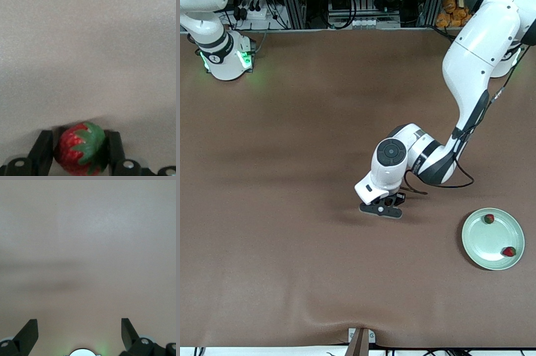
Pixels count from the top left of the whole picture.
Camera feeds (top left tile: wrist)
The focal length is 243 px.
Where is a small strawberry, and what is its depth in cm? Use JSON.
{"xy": [82, 151], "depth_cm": 13.6}
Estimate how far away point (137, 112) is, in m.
0.157
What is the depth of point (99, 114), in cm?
15.7
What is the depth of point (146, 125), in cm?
15.7
